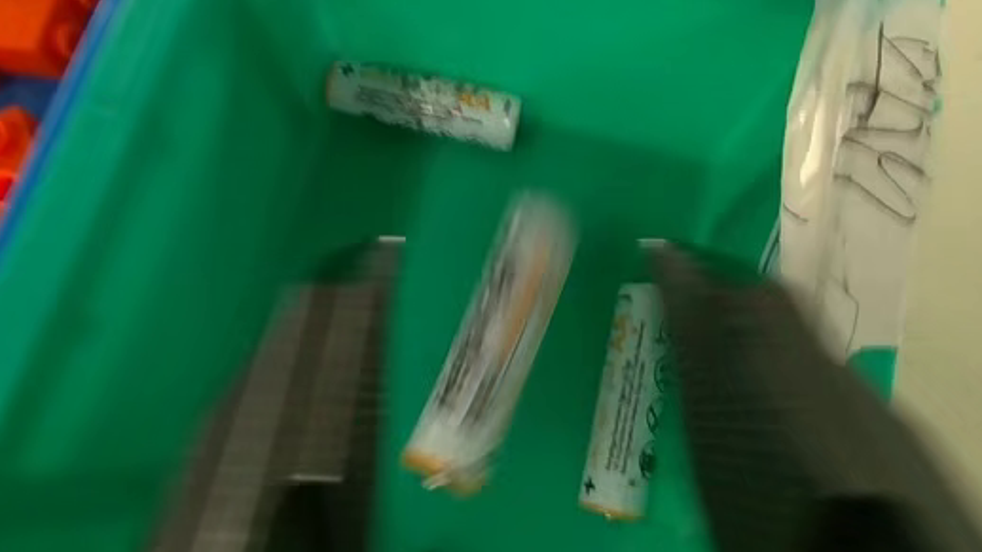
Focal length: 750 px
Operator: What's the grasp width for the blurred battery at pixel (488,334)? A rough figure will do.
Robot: 18 millimetres
